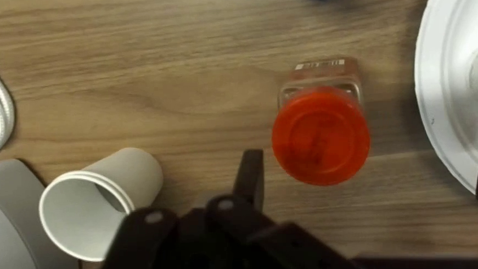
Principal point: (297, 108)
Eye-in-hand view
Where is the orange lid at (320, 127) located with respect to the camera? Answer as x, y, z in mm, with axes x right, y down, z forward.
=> (10, 8, 173)
